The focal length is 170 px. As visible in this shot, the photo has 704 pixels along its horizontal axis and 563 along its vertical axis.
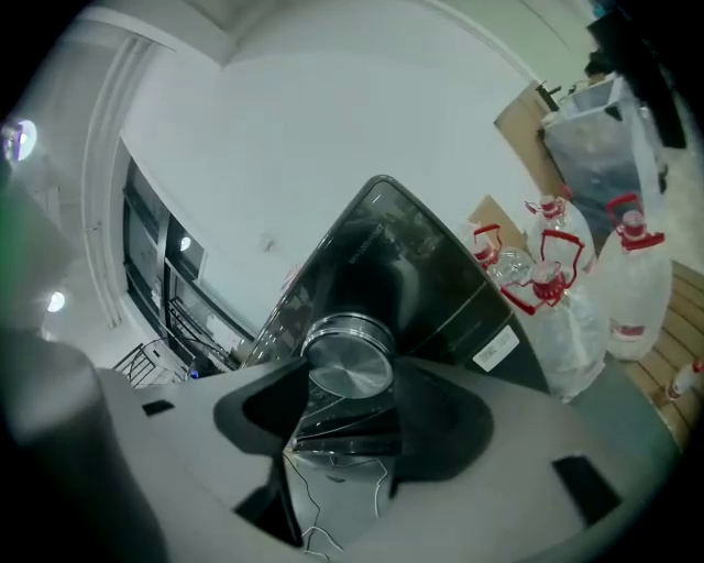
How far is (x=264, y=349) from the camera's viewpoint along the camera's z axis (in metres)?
0.122

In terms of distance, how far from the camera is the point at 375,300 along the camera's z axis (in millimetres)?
103

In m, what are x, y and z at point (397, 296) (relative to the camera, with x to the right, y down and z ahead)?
(0.028, 0.011, 0.101)

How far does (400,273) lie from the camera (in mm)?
98

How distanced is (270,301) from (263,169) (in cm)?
81.0

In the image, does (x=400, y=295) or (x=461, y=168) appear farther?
(x=461, y=168)

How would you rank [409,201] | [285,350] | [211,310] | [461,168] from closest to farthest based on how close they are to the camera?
1. [409,201]
2. [285,350]
3. [461,168]
4. [211,310]

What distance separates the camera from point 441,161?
62.0 cm

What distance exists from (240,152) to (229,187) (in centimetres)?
21.7

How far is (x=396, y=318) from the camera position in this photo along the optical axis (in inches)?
4.05

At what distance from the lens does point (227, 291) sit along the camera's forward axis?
1518mm

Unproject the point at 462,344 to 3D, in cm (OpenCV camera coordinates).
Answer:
(7.8, 4.7, 10.1)

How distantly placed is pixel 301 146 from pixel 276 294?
33.95 inches

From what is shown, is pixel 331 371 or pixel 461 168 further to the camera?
pixel 461 168

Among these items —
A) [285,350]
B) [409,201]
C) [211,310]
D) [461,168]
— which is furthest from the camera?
[211,310]

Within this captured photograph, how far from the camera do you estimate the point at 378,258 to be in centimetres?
9.7

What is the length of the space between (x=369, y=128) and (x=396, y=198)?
0.830 meters

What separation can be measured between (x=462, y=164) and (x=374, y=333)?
919 mm

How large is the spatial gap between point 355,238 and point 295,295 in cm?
5.5

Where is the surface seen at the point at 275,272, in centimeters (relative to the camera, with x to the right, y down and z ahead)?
(-47.3, -4.1, 95.9)

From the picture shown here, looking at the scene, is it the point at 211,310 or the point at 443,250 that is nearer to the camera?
the point at 443,250

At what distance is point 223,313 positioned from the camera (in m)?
1.609

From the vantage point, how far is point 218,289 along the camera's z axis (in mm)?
1535
